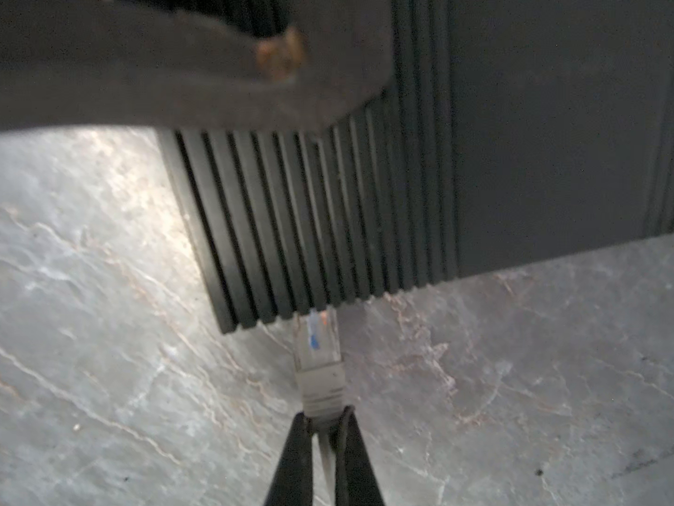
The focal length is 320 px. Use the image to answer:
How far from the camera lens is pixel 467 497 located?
0.431 feet

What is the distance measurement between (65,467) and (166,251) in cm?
8.6

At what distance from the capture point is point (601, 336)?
11.2 centimetres

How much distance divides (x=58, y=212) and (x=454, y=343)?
0.119 m

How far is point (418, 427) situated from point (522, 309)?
0.053m

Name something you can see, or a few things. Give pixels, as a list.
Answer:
- clear plug (316, 351)
- switch (401, 199)

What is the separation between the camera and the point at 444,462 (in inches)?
4.85

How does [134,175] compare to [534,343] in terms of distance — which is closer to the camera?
[134,175]

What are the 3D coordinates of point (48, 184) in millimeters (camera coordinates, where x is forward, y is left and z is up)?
(75, 73, 16)

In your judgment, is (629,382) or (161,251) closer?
(161,251)

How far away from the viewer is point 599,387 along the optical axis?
12.0 cm

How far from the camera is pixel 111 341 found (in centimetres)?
9.1

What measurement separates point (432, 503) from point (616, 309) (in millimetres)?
96

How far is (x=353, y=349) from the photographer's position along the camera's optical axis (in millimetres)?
101

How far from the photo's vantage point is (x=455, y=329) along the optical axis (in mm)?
103

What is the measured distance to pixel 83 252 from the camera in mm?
81

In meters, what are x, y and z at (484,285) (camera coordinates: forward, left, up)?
(0.100, -0.045, -0.009)

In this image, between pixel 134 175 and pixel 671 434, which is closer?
pixel 134 175
